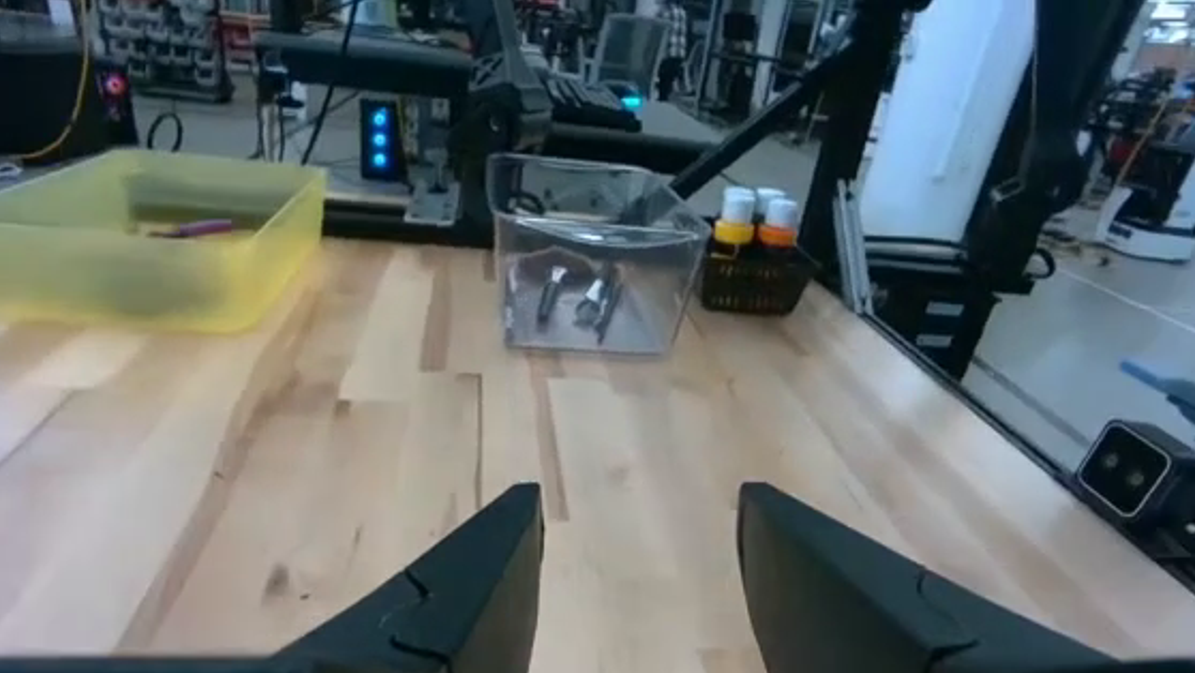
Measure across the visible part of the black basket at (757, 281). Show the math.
Real span ~ 5.6 cm
Opposite edges: (758, 253), (758, 313)
Apparent span = 313 - 253 = 60 px
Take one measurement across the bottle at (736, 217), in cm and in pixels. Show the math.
Real span ~ 6.3 cm
Opposite edges: (729, 259), (741, 189)
Apparent span = sqrt((741 - 729)**2 + (259 - 189)**2) = 71 px
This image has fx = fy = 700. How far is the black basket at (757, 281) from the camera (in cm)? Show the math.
Distance = focal length * real span / apparent span = 700 * 5.6 / 60 = 65.3 cm
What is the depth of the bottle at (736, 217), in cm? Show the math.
Distance = focal length * real span / apparent span = 700 * 6.3 / 71 = 62.1 cm
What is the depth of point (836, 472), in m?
0.414
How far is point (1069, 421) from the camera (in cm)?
252.1
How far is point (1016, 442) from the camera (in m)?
0.477
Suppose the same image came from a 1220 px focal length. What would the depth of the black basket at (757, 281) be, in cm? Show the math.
Distance = focal length * real span / apparent span = 1220 * 5.6 / 60 = 113.9 cm
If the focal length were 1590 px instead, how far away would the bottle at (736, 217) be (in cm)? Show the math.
Distance = focal length * real span / apparent span = 1590 * 6.3 / 71 = 141.1 cm
